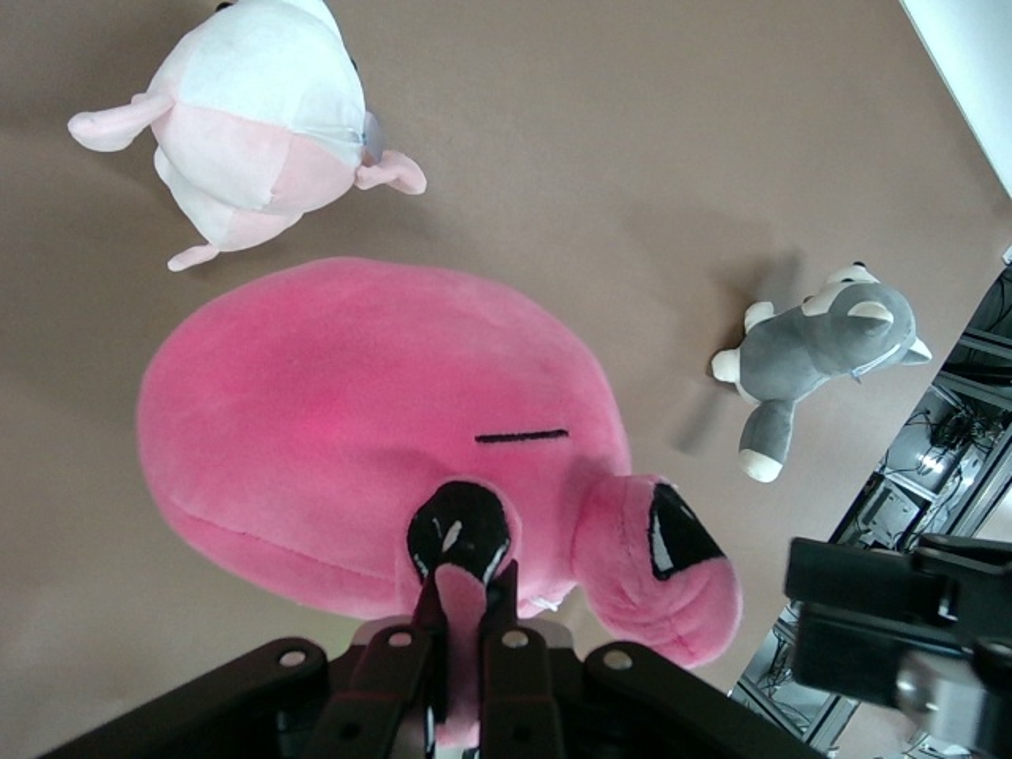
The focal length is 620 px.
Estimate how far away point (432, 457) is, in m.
0.18
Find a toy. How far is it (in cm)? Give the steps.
Pixel: (362, 429)
Endpoints: (138, 406), (664, 483)
Apparent size = √((664 - 138)² + (483 - 406)²) = 532 px
True size ≈ 16.3 cm
Depth = focal length × true size / apparent size = 620 × 16.3 / 532 = 19.0 cm
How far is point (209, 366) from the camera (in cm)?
18.8
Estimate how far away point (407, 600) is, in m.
0.15
